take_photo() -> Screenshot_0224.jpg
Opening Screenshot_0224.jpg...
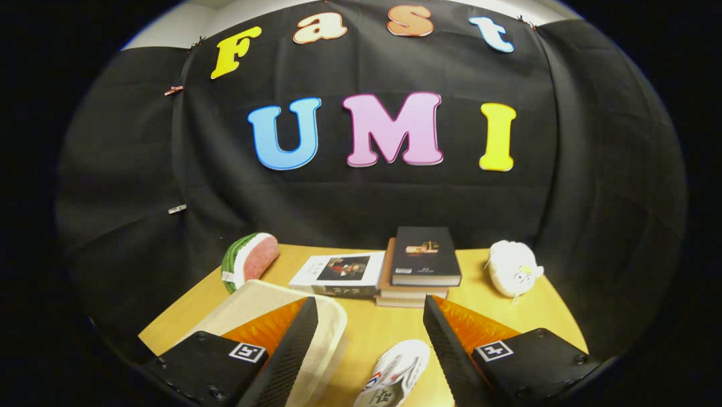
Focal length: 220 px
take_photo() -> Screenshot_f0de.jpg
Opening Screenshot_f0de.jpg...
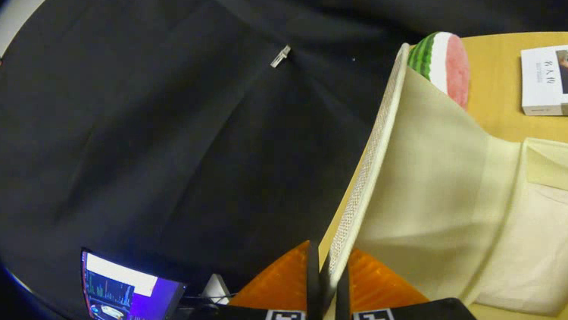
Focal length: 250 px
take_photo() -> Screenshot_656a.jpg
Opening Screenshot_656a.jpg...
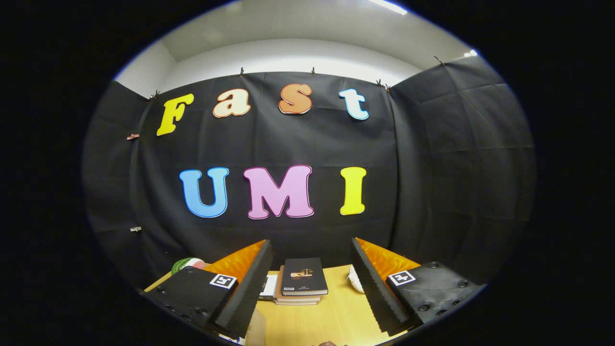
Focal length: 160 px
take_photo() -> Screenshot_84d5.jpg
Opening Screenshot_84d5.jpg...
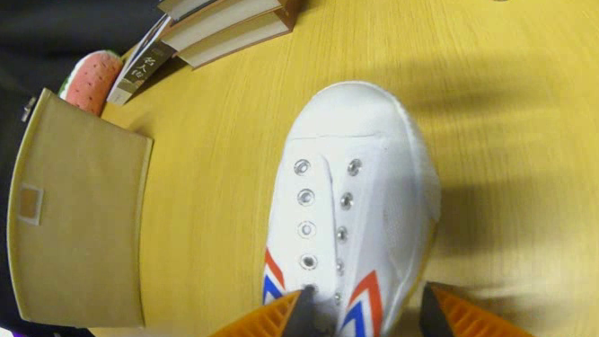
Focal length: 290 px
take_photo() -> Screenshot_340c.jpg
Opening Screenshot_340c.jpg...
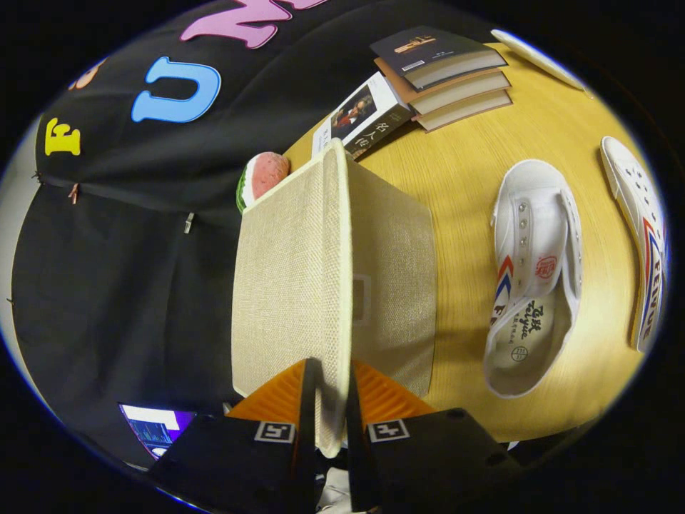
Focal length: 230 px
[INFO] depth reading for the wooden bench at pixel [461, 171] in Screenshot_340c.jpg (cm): 27
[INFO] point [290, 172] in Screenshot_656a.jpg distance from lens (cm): 84
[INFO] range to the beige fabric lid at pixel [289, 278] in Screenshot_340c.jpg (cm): 18
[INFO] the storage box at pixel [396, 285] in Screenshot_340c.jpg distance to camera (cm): 19
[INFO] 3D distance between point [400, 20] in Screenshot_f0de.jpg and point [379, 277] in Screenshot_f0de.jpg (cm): 79
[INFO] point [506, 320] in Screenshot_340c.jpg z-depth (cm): 14
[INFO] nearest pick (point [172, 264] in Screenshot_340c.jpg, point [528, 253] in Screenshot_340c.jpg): point [528, 253] in Screenshot_340c.jpg
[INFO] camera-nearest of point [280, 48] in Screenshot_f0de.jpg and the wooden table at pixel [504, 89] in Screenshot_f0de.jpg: wooden table at pixel [504, 89] in Screenshot_f0de.jpg
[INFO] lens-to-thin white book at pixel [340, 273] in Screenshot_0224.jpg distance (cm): 57
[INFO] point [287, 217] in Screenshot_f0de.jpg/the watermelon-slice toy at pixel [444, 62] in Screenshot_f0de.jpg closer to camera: watermelon-slice toy at pixel [444, 62] in Screenshot_f0de.jpg
